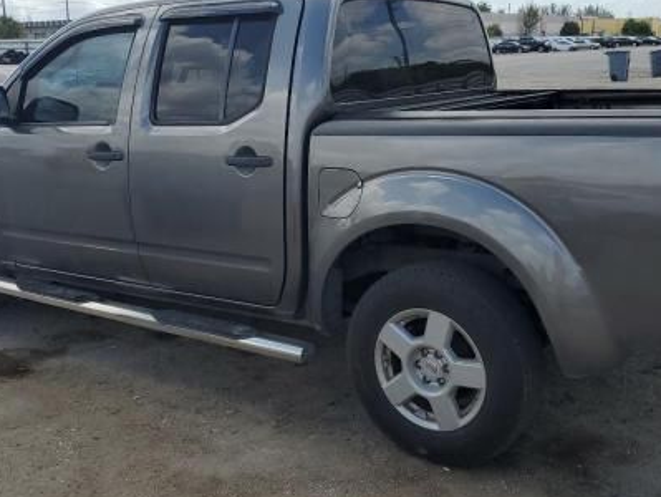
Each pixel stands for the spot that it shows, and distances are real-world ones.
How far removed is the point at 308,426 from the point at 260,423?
23 centimetres

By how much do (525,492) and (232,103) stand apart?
2.05 m

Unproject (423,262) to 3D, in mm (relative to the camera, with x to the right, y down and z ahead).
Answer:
(377, 57, 3585)

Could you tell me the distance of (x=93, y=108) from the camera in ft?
14.8

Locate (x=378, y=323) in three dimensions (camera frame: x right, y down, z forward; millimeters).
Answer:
(193, 301, 3550)

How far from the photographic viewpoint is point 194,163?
4.00 meters

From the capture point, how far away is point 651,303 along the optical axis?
2.95 meters

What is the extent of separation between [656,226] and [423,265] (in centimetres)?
94

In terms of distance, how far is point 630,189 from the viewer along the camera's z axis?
2897mm

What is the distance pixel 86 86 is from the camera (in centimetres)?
456

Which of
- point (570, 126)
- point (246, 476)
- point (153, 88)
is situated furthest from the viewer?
point (153, 88)

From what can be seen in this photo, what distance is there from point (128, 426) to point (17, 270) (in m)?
1.47

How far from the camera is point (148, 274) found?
440cm

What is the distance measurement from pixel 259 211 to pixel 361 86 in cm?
73

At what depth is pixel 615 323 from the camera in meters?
3.03

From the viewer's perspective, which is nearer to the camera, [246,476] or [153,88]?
[246,476]

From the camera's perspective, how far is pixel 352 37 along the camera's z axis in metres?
3.92

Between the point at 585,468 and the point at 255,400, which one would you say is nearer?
the point at 585,468

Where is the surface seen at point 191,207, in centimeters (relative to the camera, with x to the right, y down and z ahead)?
(-63, -19, 406)

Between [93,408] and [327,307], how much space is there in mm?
1306

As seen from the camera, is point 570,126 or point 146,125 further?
point 146,125

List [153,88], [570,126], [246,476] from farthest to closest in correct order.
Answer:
[153,88] → [246,476] → [570,126]

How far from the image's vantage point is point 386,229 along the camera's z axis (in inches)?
142
